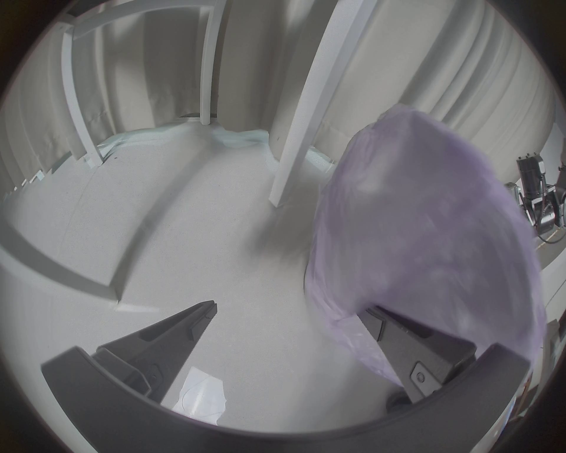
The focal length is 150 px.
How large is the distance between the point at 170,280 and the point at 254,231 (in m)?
0.157

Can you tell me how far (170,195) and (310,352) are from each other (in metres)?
0.368

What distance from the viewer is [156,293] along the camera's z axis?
0.174 meters

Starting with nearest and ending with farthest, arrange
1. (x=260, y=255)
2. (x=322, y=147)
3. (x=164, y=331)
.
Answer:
1. (x=164, y=331)
2. (x=260, y=255)
3. (x=322, y=147)

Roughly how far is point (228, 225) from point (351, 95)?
41.3 cm

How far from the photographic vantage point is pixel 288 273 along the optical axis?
240 mm

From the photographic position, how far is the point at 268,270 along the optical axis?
23.4cm

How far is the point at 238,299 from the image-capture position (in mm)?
201

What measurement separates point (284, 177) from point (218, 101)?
1.022ft

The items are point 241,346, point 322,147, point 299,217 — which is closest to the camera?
point 241,346

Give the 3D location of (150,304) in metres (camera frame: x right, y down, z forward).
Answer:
(-0.195, 0.113, 0.164)

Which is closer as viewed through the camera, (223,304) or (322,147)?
(223,304)

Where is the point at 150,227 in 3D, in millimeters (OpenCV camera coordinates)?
(-232, 1, 215)

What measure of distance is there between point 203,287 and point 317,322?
179mm

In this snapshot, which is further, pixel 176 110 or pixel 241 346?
pixel 176 110

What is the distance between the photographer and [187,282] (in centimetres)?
19.4

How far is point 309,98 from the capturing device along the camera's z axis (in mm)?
137

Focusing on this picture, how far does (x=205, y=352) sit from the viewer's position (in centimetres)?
15.7

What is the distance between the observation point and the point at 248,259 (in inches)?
9.23

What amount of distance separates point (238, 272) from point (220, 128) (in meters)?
0.426

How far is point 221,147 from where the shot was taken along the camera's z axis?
35.4 cm

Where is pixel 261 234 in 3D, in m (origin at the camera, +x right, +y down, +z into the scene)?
(-0.037, 0.012, 0.261)

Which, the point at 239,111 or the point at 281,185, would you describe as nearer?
the point at 281,185
